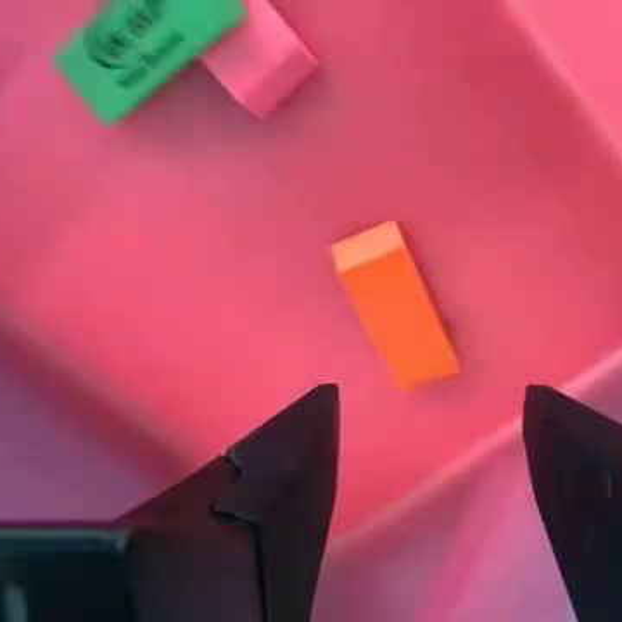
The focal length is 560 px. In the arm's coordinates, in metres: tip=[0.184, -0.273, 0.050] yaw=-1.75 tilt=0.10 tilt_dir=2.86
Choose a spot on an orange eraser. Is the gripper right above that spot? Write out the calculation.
Orange eraser: at (374, 260)
Going straight down, the gripper lands at: (428, 295)
Error right in the image ≈ -0.015 m
Error up in the image ≈ 0.011 m
Image right, in the arm's axes = (cos(yaw), sin(yaw)) = (cos(-1.75), sin(-1.75)) = (-0.178, -0.984)
Image up, in the arm's axes = (-sin(yaw), cos(yaw)) = (0.984, -0.178)
Move = error right * image right + error up * image up = -0.015 * (-0.178, -0.984) + 0.011 * (0.984, -0.178) = (0.013, 0.013) m
Goal = tip + move = (0.184, -0.273) + (0.013, 0.013) = (0.197, -0.260) m
Length of the move = sqrt(0.013^2 + 0.013^2) = 0.018 m
Lined up (within 0.02 m)? 0.018 < 0.02, so yes
